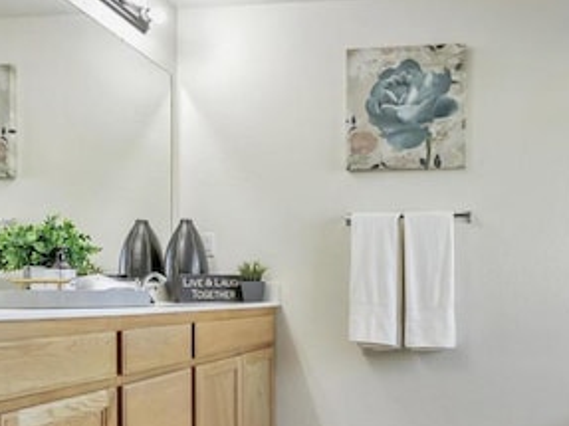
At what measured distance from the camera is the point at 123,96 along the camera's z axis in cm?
263

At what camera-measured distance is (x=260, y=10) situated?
2837 millimetres

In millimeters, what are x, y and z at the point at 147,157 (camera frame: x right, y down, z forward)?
(-561, -222, 2712)

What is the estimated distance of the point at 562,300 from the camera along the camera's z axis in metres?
2.18

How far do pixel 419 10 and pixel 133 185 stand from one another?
4.86ft

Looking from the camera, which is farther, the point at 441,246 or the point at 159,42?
the point at 159,42

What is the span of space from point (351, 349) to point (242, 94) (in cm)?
130

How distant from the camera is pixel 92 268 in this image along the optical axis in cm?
231

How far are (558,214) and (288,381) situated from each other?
1447 mm

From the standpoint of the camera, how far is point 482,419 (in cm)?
222

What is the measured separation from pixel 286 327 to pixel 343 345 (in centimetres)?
28

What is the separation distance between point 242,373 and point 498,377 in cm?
110

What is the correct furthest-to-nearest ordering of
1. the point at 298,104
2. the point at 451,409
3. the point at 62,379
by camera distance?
the point at 298,104
the point at 451,409
the point at 62,379

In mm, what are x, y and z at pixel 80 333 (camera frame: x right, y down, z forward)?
(-465, 300, 1439)

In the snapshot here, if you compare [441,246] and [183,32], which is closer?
[441,246]

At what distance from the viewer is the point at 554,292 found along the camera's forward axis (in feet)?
7.19

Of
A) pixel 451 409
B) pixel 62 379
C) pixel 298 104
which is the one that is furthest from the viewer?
pixel 298 104

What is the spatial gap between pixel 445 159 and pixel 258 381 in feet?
4.18

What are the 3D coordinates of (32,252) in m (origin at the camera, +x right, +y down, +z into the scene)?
(-0.77, 0.15, 2.03)

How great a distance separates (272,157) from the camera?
8.90ft

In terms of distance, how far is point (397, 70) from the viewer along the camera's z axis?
2.55m

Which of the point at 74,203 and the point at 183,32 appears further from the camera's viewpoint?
the point at 183,32

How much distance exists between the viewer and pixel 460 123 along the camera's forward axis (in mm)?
2414
